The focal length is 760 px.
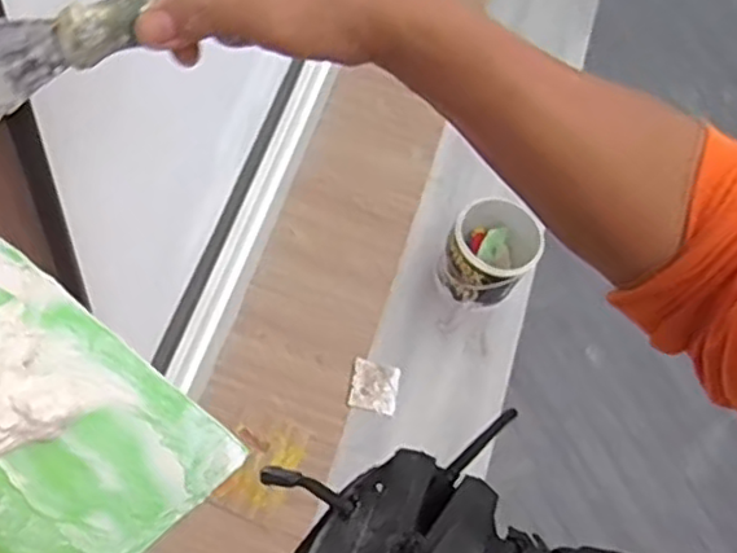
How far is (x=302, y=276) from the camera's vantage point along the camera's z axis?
171.2 centimetres

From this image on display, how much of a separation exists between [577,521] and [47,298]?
137.6 cm

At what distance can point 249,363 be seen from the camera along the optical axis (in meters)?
1.574

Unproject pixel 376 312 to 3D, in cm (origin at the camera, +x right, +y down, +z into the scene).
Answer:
(1.4, 8.4, 170.4)

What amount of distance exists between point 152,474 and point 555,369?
4.486ft

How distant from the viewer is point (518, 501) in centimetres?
154.3

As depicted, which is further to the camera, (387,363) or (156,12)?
(387,363)

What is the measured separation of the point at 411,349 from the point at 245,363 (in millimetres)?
364

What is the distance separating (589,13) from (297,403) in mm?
1579

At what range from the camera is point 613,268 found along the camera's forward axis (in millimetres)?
421

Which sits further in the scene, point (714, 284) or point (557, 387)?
point (557, 387)

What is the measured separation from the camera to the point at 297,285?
1.696 meters

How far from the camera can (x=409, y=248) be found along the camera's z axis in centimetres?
177.3

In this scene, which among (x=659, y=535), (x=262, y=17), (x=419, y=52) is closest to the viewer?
(x=262, y=17)

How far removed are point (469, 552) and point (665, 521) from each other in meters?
1.417

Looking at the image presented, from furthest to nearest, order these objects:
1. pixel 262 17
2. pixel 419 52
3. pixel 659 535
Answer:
1. pixel 659 535
2. pixel 419 52
3. pixel 262 17

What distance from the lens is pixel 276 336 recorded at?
5.261 ft

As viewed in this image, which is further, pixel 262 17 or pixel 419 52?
pixel 419 52

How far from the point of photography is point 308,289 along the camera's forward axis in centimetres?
170.3

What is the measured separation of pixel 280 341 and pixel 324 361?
0.341 ft

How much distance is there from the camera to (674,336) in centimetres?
43.1

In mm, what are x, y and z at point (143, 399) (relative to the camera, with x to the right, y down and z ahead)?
(-119, 65, 387)

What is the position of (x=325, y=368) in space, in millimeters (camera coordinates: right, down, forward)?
(-93, 198, 1605)
